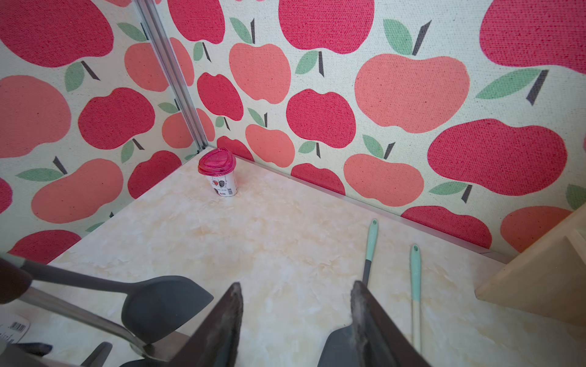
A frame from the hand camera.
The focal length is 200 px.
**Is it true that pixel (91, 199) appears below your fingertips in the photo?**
No.

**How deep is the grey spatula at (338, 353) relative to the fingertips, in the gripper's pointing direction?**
Approx. 11.8cm.

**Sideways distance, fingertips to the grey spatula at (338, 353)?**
7.1cm right or so.

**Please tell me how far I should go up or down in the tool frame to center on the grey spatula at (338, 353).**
Go 30.3cm down.

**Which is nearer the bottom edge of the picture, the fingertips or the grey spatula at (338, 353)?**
The grey spatula at (338, 353) is closer to the bottom edge than the fingertips.

